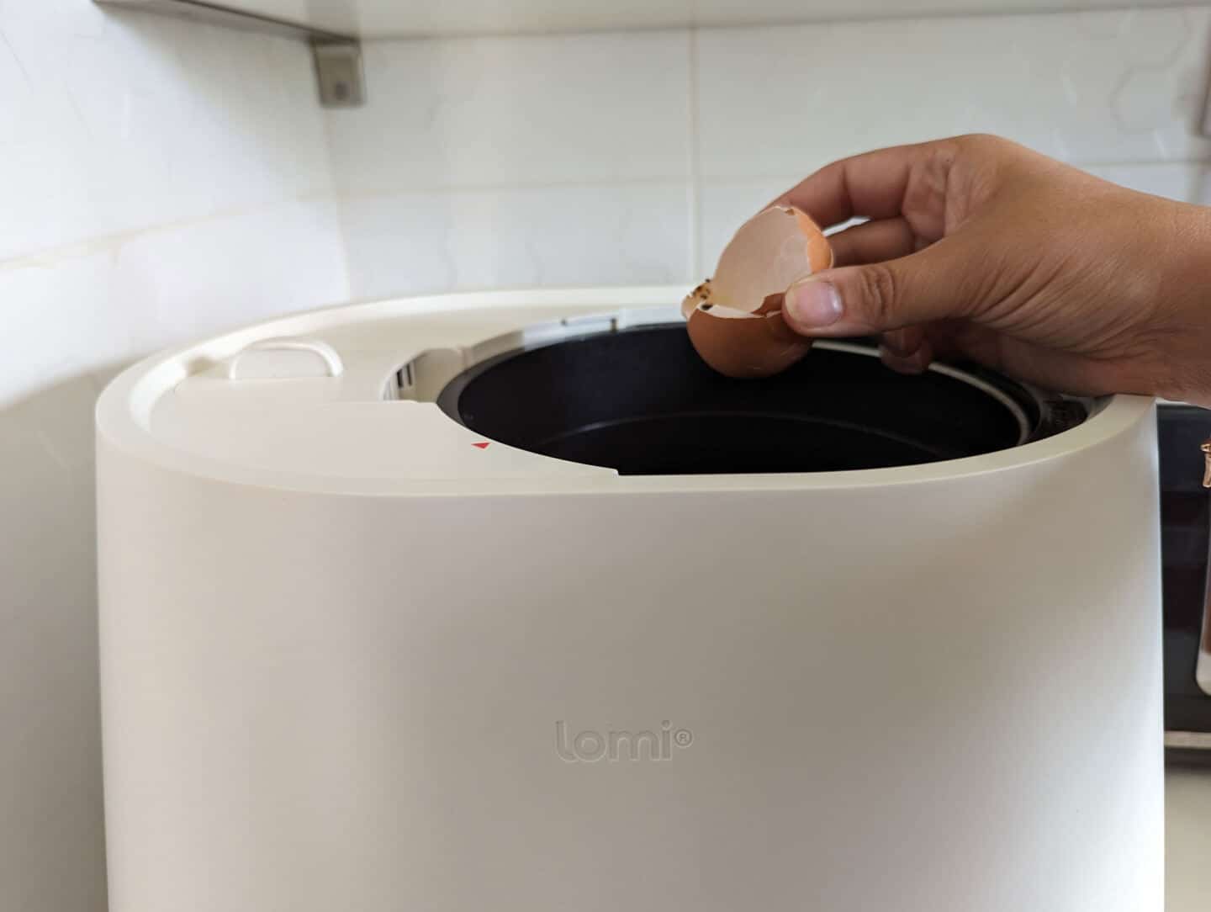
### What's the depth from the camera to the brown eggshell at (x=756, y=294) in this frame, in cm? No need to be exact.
roughly 50cm

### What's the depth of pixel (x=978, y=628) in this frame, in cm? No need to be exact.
roughly 37cm

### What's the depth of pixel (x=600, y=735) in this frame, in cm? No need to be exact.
roughly 37cm

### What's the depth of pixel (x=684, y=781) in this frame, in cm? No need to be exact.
roughly 37cm

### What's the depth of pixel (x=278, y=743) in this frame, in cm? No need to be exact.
roughly 38cm

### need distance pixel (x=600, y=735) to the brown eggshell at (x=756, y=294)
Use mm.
roughly 193mm

